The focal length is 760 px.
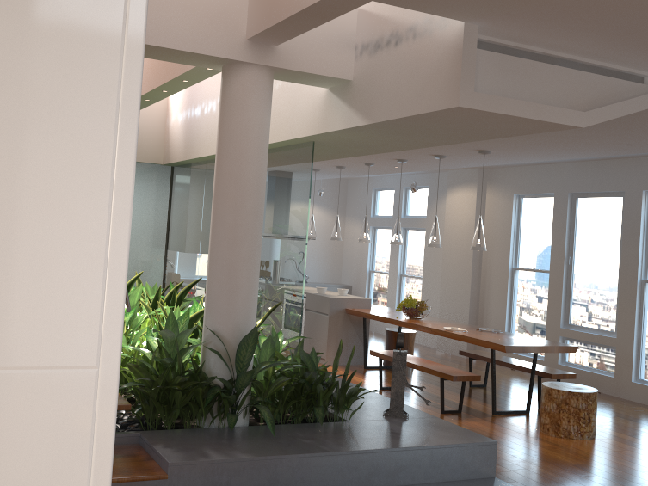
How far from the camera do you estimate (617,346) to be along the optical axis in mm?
8859

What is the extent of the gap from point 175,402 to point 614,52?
10.5 ft

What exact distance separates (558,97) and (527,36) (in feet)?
1.55

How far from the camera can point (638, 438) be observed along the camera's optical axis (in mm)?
6862

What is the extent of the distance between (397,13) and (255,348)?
2.17 metres

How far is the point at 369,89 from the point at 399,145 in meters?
0.99

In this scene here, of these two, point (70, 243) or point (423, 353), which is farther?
point (423, 353)

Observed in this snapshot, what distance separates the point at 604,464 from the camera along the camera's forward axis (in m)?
5.91

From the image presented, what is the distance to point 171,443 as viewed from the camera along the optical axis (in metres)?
4.15

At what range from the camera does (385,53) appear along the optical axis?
4595 mm

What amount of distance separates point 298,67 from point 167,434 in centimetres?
234

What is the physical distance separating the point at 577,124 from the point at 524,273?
6210 millimetres

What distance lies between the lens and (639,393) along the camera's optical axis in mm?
8574

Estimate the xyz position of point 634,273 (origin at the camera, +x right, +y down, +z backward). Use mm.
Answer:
(3456, 341, -8700)

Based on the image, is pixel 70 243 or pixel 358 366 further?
pixel 358 366

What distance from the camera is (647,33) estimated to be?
13.0 ft

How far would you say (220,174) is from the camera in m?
4.65

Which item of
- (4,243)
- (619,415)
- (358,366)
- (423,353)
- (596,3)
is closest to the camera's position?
(4,243)

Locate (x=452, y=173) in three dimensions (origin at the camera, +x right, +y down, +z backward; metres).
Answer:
(1.91, -1.04, -11.48)

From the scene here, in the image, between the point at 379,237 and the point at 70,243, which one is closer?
the point at 70,243

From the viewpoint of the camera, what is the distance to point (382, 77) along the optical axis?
182 inches

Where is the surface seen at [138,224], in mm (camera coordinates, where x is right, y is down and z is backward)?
(-2131, -208, -8693)

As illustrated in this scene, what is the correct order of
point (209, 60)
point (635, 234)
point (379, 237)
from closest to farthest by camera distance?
point (209, 60), point (635, 234), point (379, 237)
